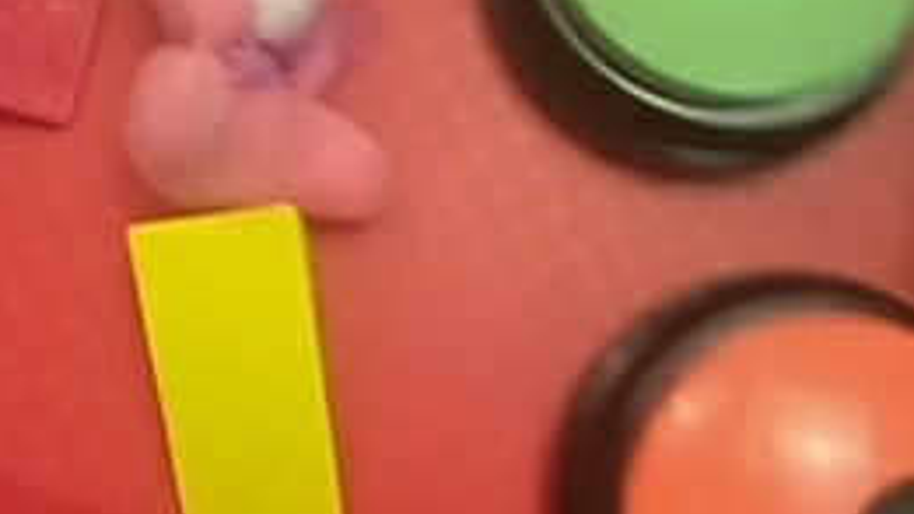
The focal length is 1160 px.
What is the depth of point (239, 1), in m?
0.188
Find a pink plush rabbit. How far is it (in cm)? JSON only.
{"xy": [229, 127], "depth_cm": 19.1}
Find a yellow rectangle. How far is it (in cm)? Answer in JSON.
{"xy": [229, 302], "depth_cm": 20.3}
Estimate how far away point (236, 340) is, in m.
0.205
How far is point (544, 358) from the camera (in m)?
0.222
